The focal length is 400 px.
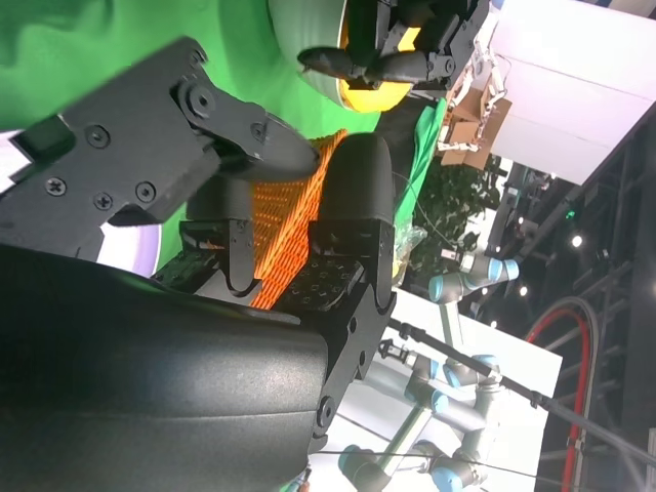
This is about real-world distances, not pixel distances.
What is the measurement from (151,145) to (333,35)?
10.06 inches

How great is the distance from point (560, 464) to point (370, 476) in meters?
3.13

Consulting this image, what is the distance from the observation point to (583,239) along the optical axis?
584.7 cm

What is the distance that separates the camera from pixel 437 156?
2.58 meters

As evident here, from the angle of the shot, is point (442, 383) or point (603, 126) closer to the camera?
point (442, 383)

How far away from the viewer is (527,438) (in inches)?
71.42

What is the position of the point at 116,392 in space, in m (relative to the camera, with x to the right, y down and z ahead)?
(-0.035, 0.024, 0.064)

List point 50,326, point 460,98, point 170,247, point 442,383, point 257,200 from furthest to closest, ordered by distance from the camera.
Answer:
1. point 460,98
2. point 442,383
3. point 257,200
4. point 170,247
5. point 50,326

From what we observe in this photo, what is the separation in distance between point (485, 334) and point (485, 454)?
0.64m

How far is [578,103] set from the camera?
2.37 metres

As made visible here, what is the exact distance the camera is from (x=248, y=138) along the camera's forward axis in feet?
0.42

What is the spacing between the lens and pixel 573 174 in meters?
2.77

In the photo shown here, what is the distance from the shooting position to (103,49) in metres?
0.23

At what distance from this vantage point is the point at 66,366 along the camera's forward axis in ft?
0.20

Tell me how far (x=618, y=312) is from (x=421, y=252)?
2.30 metres

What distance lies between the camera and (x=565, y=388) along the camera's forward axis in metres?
4.97

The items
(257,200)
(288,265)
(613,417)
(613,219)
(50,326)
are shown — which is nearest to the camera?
(50,326)

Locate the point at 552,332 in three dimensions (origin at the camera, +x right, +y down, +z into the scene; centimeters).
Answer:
(338.2, 135.1, 608.9)

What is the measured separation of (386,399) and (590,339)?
149.43 inches

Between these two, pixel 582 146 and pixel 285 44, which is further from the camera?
pixel 582 146

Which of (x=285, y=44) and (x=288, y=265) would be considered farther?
(x=288, y=265)

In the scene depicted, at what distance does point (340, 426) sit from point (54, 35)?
2.02 meters

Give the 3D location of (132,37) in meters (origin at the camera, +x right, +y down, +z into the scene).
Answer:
(-0.127, -0.132, 0.251)
